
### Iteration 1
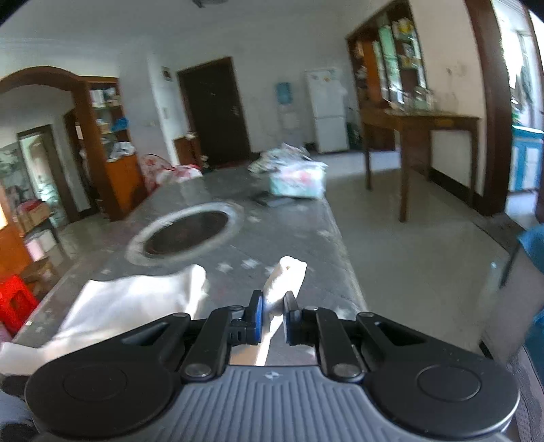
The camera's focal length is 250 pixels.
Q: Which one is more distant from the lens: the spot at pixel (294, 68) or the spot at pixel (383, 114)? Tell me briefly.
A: Looks like the spot at pixel (294, 68).
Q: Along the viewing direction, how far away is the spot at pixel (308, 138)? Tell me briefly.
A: 4.20 meters, roughly.

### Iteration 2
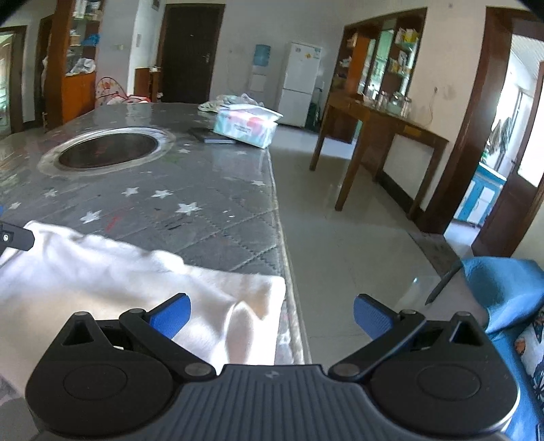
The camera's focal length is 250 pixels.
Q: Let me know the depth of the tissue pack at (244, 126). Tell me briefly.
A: Looks like 0.50 meters.
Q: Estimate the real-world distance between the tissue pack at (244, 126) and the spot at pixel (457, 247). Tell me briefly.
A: ~2.14 meters
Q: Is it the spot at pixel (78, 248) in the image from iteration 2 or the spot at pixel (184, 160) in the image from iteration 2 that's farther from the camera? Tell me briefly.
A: The spot at pixel (184, 160) in the image from iteration 2 is more distant.
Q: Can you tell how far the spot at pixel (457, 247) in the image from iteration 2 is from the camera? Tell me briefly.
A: 1.77 meters, roughly.
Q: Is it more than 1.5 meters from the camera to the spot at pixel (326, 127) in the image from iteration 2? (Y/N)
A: Y
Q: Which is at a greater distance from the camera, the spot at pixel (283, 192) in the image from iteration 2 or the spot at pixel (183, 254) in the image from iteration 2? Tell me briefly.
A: The spot at pixel (283, 192) in the image from iteration 2, by depth.
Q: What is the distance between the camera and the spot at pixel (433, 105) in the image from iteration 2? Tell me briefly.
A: Approximately 1.61 meters.
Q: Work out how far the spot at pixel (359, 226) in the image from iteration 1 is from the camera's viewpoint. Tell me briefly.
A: The spot at pixel (359, 226) in the image from iteration 1 sits about 1.79 meters away.
